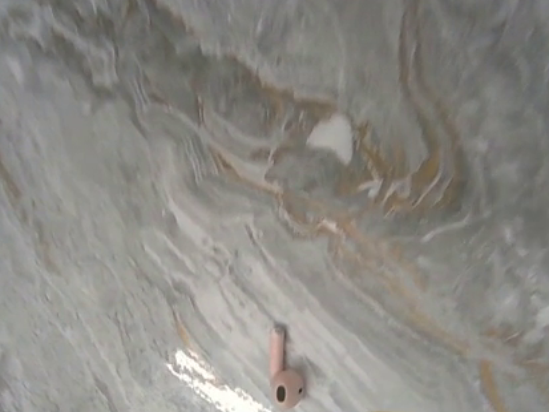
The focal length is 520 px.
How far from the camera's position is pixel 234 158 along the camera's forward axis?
24.0 cm

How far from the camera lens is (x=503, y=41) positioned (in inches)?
7.87

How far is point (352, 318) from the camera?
0.21 m

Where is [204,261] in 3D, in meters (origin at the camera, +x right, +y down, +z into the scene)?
(-0.033, 0.026, 0.240)

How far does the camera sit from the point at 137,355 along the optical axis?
9.79 inches

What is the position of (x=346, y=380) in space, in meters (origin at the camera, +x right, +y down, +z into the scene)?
(0.029, 0.071, 0.207)

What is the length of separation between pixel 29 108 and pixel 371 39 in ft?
0.64

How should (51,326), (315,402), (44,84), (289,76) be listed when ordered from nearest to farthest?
(315,402), (289,76), (51,326), (44,84)

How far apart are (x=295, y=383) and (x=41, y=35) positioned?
0.24m

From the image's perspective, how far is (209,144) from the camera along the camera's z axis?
246mm

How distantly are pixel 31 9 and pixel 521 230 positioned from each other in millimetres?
286

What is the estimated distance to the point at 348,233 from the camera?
0.21 m

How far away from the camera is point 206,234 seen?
0.24 m

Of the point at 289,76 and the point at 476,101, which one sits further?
the point at 289,76

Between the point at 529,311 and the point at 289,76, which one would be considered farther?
the point at 289,76

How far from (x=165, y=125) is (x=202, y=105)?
0.02 metres

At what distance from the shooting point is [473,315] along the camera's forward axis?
19.2 cm

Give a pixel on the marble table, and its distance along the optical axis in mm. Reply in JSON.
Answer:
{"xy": [27, 190], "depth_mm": 290}
